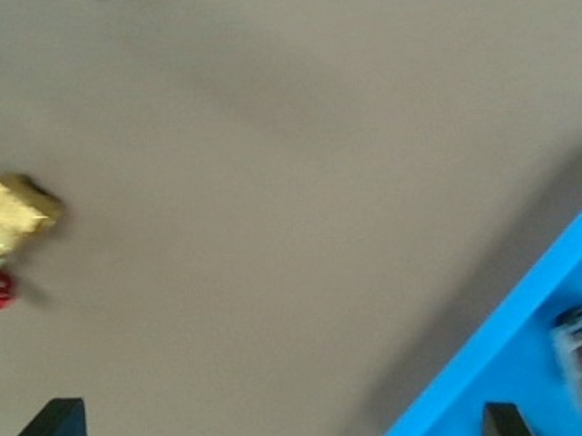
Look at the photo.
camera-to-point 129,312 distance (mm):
405
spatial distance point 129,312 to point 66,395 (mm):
79
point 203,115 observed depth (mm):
355
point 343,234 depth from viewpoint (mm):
356
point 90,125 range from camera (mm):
373
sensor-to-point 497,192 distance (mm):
328
